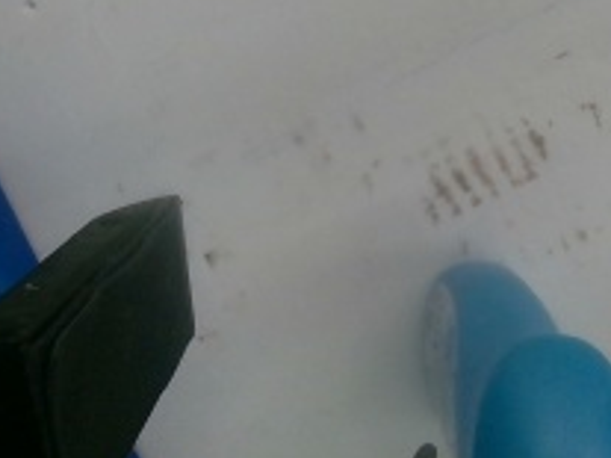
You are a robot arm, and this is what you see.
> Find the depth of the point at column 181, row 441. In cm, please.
35.3
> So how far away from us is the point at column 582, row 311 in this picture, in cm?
33.0
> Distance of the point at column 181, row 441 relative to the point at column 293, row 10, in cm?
23.1
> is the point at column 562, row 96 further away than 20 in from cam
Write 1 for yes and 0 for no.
0
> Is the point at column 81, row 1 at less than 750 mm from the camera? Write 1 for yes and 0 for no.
1
